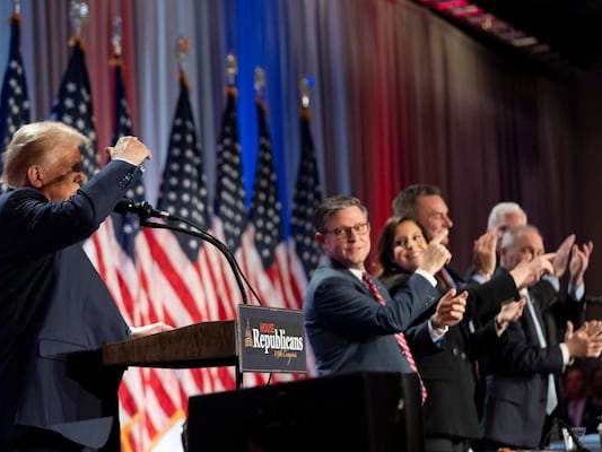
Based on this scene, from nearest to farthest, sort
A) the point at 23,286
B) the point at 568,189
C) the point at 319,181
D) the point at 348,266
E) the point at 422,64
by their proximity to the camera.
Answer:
the point at 23,286, the point at 348,266, the point at 319,181, the point at 422,64, the point at 568,189

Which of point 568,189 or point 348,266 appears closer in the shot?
point 348,266

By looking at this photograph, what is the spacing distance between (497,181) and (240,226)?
262 inches

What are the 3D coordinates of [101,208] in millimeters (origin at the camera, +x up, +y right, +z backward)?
(40, -459, -5068)

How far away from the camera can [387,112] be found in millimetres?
16909

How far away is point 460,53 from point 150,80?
23.1 feet

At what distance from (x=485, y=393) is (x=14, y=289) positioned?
4.06 metres

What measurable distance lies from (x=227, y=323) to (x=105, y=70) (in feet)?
25.0

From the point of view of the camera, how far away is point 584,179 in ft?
73.8

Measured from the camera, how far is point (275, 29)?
48.8ft

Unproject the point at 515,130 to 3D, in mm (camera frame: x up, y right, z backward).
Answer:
(904, 2033, -20902)

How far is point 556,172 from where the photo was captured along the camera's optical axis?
21.7m

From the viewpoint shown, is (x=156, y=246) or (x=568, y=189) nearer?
(x=156, y=246)

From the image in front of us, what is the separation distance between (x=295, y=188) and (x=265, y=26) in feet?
3.59

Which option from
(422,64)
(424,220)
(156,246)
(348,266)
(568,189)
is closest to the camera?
(348,266)

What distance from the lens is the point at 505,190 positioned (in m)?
20.2

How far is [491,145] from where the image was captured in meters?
20.0

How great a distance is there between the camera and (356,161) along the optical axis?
15968 millimetres

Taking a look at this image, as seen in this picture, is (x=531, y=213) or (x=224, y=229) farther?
(x=531, y=213)

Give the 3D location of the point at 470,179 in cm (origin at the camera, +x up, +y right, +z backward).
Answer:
(41, 147, -1911)

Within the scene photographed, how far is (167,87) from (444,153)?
5.67 meters

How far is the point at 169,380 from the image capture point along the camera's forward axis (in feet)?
40.3

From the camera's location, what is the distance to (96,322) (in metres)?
5.28
